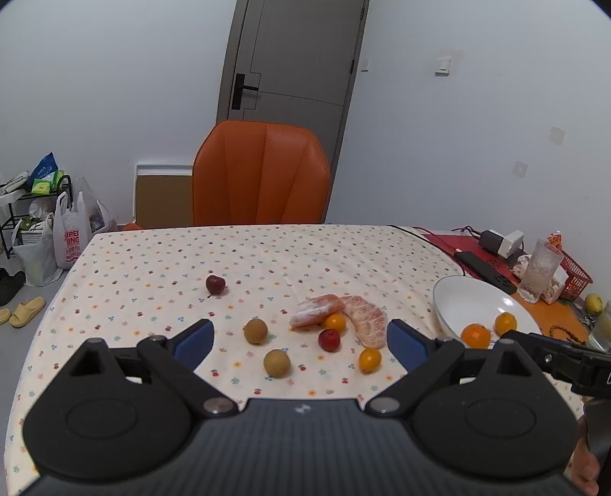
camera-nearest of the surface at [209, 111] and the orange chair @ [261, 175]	The orange chair @ [261, 175].
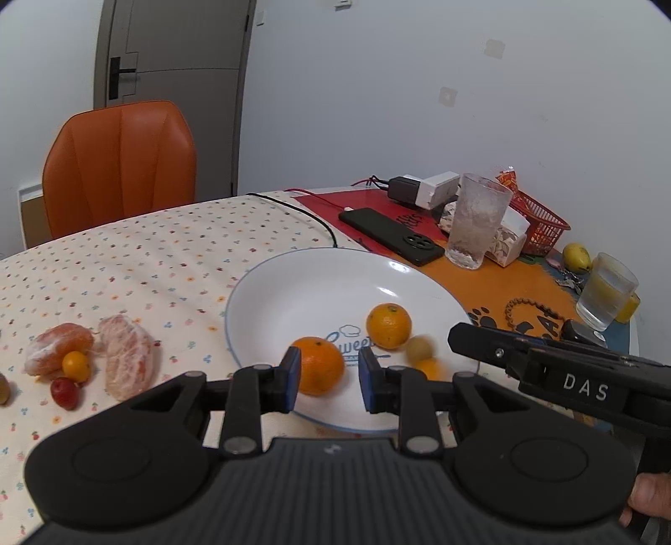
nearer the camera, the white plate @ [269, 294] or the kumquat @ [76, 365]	The kumquat.
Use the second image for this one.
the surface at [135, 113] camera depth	0.69 m.
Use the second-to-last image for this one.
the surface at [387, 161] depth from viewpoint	1.49 m.
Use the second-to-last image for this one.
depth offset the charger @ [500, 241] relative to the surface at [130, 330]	0.35 m.
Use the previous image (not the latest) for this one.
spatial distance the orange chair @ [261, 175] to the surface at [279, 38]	1.16 m.
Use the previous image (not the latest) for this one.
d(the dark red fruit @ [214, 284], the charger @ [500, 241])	0.69 m.
